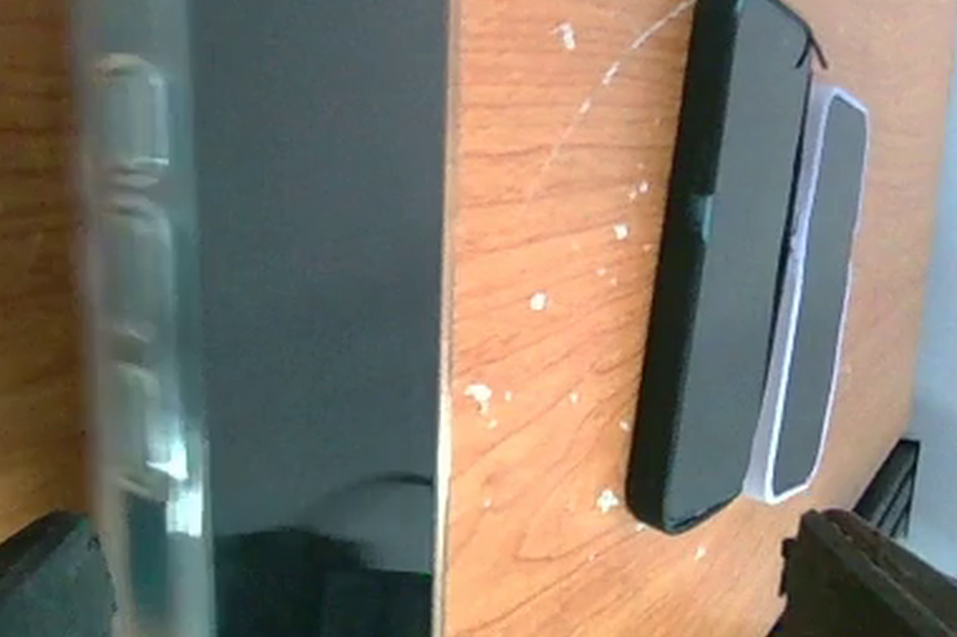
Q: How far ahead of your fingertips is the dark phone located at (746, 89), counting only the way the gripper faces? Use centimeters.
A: About 18.5 centimeters.
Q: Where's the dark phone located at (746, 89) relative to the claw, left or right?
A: Right.
